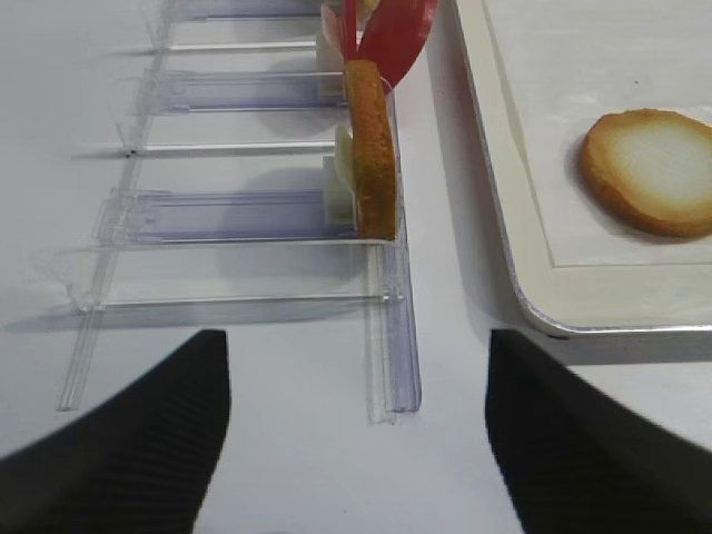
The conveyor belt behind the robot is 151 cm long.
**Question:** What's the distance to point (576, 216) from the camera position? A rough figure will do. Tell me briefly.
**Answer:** Depth: 13 inches.

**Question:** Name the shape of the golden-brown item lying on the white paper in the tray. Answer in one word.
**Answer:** Round

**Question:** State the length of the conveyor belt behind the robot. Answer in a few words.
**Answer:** 151 cm

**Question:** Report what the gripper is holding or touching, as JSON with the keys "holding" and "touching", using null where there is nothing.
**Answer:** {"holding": null, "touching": null}

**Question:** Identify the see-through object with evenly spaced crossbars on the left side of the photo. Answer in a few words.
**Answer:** A clear plastic rack

